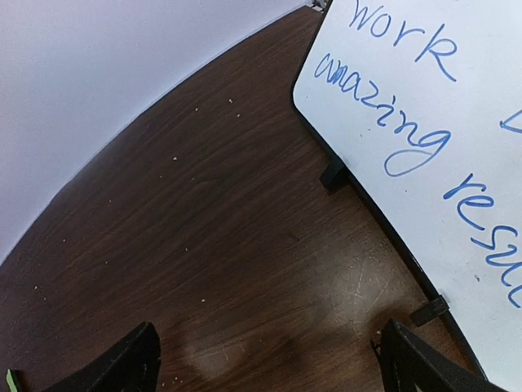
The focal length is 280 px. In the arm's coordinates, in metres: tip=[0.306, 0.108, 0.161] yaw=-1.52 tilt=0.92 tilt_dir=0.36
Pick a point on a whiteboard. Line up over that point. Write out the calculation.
Whiteboard: at (409, 86)
Spot straight below the gripper: (334, 326)
Error right in the image ≈ 0.093 m
Error up in the image ≈ 0.157 m
Image right, in the arm's axes = (cos(yaw), sin(yaw)) = (cos(-1.52), sin(-1.52)) = (0.051, -0.999)
Image up, in the arm's axes = (-sin(yaw), cos(yaw)) = (0.999, 0.051)
Move = error right × image right + error up × image up = 0.093 × (0.051, -0.999) + 0.157 × (0.999, 0.051) = (0.162, -0.085) m
New position = tip + move = (0.306, 0.108) + (0.162, -0.085) = (0.468, 0.023) m
Distance to move = √(0.162² + (-0.085)²) = 0.183 m
Already lined up (within 0.02 m)? 0.183 ≥ 0.02, so no
